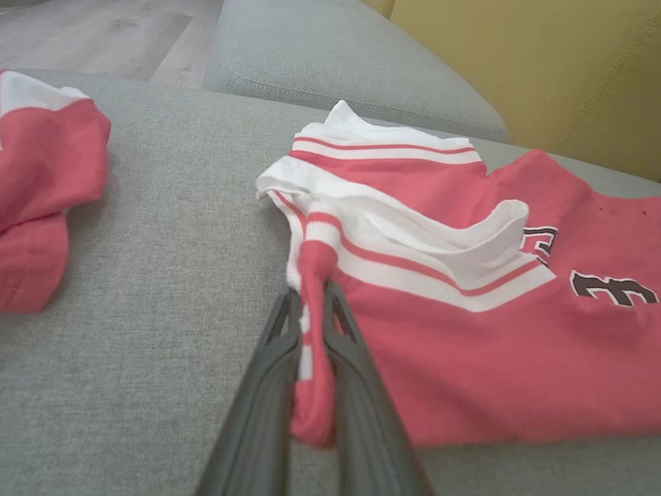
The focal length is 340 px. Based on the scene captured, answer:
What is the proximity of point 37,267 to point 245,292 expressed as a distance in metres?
0.09

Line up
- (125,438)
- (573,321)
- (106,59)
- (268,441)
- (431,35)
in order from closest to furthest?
(268,441), (125,438), (573,321), (431,35), (106,59)

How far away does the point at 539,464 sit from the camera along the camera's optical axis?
147mm

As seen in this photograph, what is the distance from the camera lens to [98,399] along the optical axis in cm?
11.7

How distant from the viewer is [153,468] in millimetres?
109

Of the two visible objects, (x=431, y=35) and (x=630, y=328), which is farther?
(x=431, y=35)

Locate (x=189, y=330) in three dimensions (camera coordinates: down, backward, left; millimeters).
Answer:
(36, -144, 61)

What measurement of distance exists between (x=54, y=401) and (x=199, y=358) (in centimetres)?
5.2

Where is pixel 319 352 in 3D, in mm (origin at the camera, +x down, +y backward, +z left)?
(24, -79, 3)

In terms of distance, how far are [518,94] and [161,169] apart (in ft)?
2.41

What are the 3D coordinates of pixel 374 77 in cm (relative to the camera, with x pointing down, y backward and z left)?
(-28.6, -58.7, -7.4)

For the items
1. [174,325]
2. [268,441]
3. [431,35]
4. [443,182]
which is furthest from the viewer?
[431,35]

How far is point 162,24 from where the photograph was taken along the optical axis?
1.71 meters

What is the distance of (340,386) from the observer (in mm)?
71

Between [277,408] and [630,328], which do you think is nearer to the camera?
[277,408]

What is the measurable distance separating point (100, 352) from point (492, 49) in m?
0.95

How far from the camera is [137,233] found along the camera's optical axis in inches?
6.81

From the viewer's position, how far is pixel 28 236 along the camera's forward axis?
127mm

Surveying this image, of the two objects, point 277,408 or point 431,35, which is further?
point 431,35

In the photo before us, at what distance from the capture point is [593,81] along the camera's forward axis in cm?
57.8

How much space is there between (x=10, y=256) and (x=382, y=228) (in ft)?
0.47

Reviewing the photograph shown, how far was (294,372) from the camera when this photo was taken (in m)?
0.07

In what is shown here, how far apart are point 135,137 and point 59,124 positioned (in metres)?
0.07
